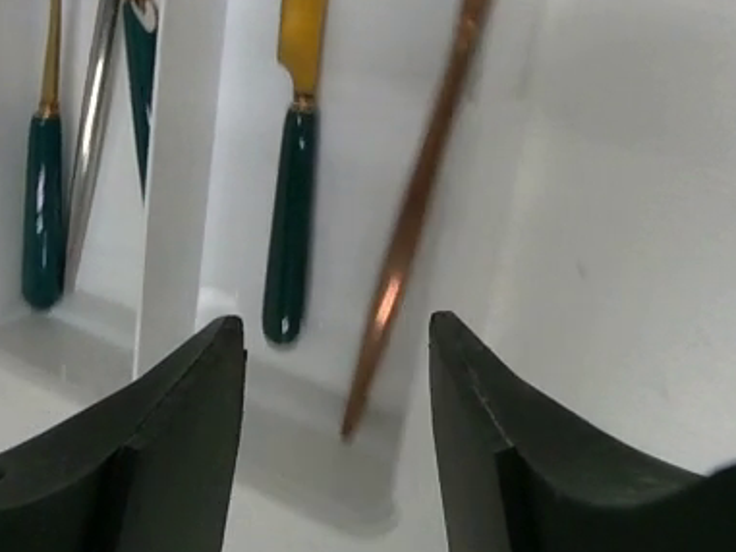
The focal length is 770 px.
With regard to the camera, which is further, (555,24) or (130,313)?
(130,313)

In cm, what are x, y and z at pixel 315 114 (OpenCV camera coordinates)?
(-1.7, -5.2, 24.2)

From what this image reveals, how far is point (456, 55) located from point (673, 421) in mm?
125

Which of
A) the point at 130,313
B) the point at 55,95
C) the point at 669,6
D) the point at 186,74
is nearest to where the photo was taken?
the point at 669,6

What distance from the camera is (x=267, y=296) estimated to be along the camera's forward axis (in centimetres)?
26.1

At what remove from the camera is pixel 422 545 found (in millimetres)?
277

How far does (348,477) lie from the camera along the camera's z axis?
0.251m

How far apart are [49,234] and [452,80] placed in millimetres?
171

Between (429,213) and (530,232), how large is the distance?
3.1 cm

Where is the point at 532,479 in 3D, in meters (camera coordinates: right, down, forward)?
(0.015, 0.018, 0.071)

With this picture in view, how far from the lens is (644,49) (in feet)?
0.662

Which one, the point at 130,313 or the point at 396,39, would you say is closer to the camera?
the point at 396,39

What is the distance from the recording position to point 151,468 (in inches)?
3.27

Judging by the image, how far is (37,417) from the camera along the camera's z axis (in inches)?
13.75

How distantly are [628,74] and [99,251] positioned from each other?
0.674 feet

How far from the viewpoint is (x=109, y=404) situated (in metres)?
0.099

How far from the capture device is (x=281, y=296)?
0.845 ft

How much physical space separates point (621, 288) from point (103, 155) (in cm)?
19.1

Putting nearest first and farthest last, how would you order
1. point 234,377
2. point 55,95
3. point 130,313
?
point 234,377 < point 55,95 < point 130,313

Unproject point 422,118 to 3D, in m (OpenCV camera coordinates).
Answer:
(0.016, -0.048, 0.230)

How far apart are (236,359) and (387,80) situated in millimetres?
127

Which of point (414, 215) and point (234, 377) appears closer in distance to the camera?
point (234, 377)

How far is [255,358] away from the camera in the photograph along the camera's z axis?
280 millimetres
